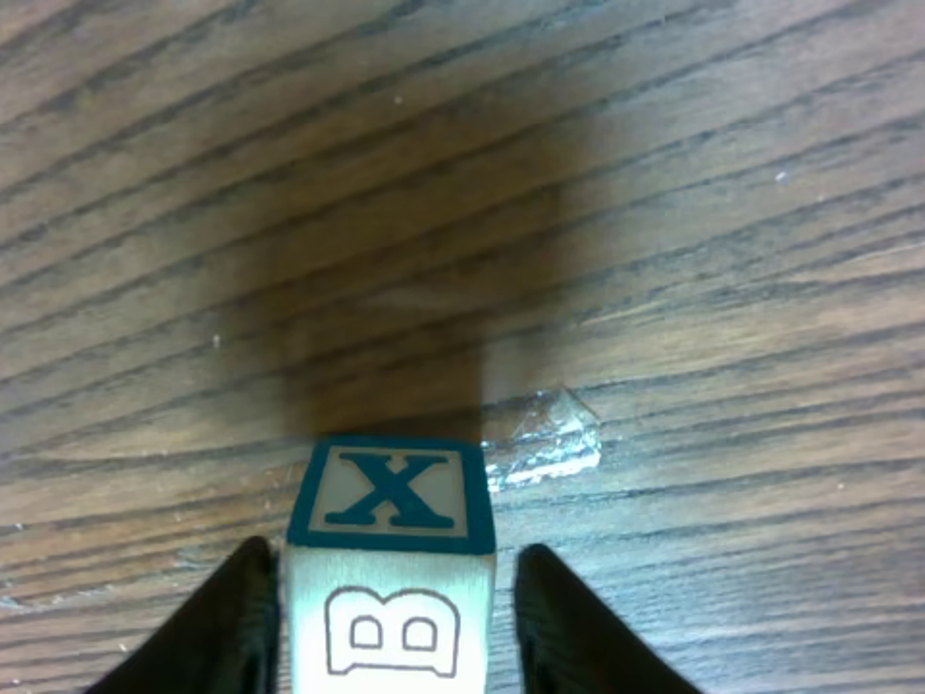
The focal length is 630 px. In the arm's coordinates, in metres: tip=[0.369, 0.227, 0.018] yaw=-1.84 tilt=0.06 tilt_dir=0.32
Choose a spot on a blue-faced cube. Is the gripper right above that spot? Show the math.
Blue-faced cube: at (390, 540)
Spot straight below the gripper: (411, 574)
Gap right in the image ≈ -0.002 m
Gap up in the image ≈ 0.012 m
Image right, in the arm's axes = (cos(yaw), sin(yaw)) = (cos(-1.84), sin(-1.84)) = (-0.266, -0.964)
Image up, in the arm's axes = (-sin(yaw), cos(yaw)) = (0.964, -0.266)
Move = gap right × image right + gap up × image up = -0.002 × (-0.266, -0.964) + 0.012 × (0.964, -0.266) = (0.012, -0.001) m
Target = tip + move = (0.369, 0.227) + (0.012, -0.001) = (0.381, 0.226) m
Length of the move = √(0.012² + (-0.001)²) = 0.012 m
Lined up (within 0.02 m)? 0.012 < 0.02, so yes
